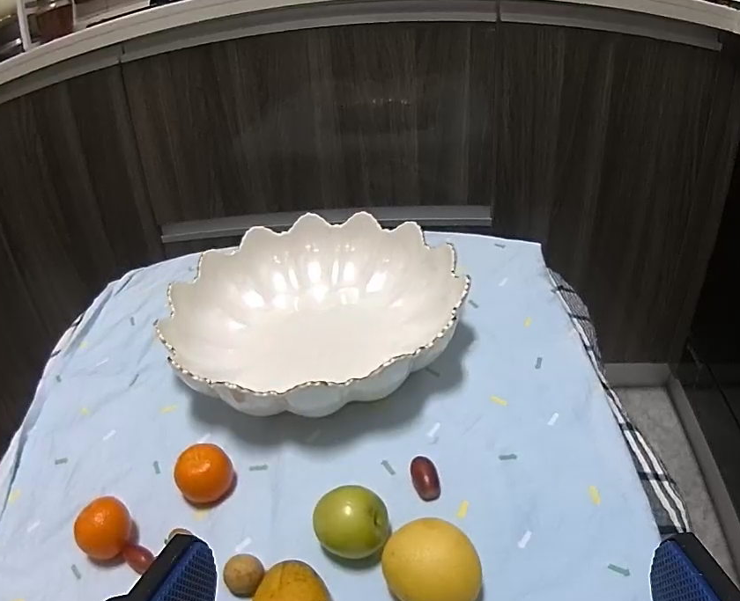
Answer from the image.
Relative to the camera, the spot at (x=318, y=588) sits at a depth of 0.283 metres.
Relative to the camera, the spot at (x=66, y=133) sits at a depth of 0.826 metres.
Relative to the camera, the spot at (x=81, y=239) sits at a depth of 0.945 metres.
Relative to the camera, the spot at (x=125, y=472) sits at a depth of 0.399 metres.
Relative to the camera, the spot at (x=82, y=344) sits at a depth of 0.547 metres.
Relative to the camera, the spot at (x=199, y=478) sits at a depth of 0.359 metres.
